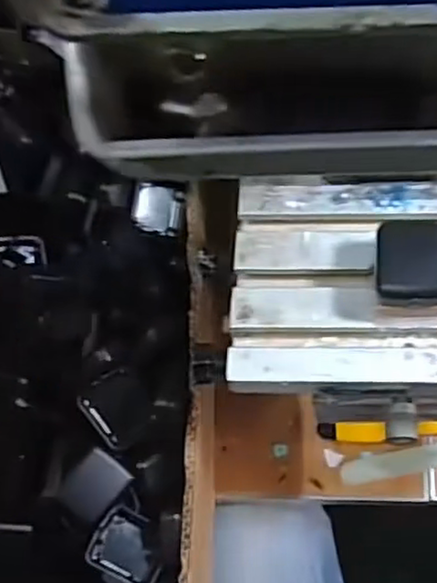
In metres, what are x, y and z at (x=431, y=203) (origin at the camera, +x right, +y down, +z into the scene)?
(0.121, -0.049, 0.371)

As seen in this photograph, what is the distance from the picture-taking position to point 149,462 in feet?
1.44

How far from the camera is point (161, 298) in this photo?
445 mm

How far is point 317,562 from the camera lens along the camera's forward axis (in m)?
0.59

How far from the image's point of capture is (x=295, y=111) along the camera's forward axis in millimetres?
160

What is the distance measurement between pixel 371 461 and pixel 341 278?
0.22 metres

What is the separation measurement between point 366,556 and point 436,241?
2.962 feet

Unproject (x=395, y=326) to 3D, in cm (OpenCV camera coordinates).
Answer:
(9.3, 1.9, 34.1)

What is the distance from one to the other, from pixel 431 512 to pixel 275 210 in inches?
33.76

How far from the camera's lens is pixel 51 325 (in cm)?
45.5

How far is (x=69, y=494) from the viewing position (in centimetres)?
40.8

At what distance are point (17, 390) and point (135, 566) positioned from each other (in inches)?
5.37

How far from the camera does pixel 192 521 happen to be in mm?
399

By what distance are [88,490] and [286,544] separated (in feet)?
0.73

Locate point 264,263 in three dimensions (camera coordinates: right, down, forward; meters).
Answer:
(0.027, -0.014, 0.375)

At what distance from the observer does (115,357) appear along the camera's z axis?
0.44 metres

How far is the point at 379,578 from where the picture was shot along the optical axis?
41.79 inches

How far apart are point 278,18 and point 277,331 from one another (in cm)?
26.0
